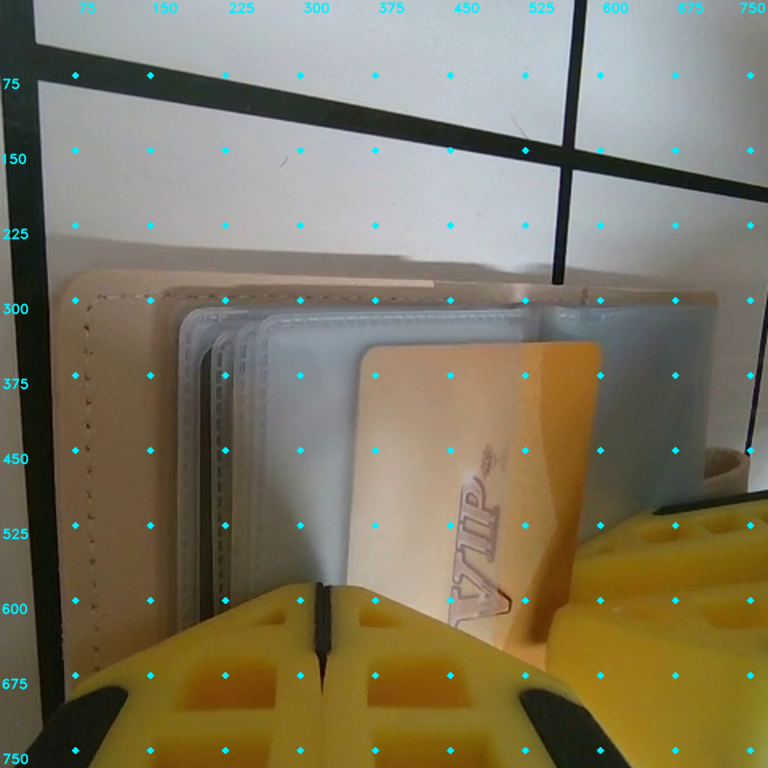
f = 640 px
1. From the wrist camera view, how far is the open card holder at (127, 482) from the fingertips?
4 centimetres
